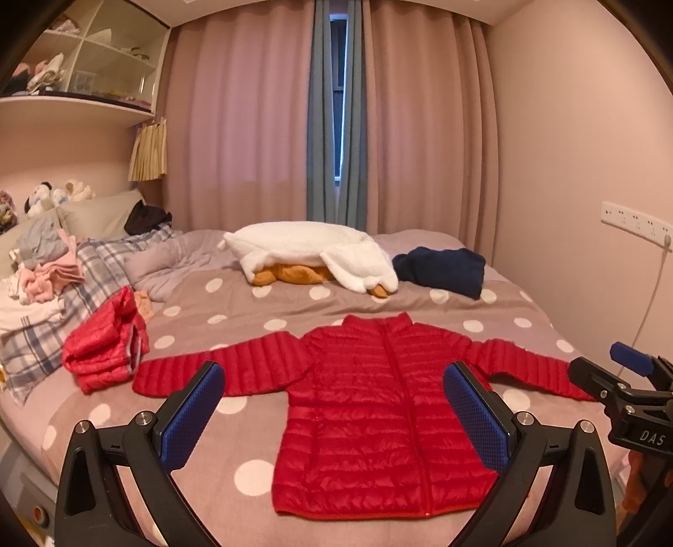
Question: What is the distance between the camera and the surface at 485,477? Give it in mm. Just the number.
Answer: 254

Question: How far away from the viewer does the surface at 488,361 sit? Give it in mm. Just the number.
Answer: 504

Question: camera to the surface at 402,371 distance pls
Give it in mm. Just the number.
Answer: 523

